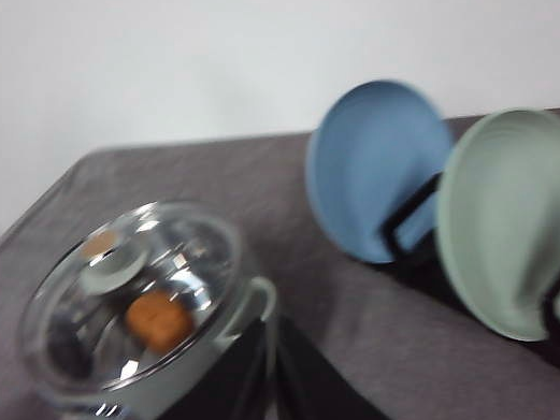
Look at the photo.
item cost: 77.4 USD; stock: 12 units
Under 1400 mm from the camera, point (184, 294)?
Yes.
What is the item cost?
77.4 USD
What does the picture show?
A lidded pot with an orange item inside sits on a grey surface near a blue plate and a pale green plate standing in black holders.
Checking: how far is point (5, 291) from my camera right now?
793 mm.
Could you estimate how far the point at (158, 320) is from the camera?
487 mm.
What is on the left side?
It is a pot with a clear lid.
Depth check: is point (457, 96) in front of point (155, 217) from the camera's point of view?
No.
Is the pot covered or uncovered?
Covered with a lid
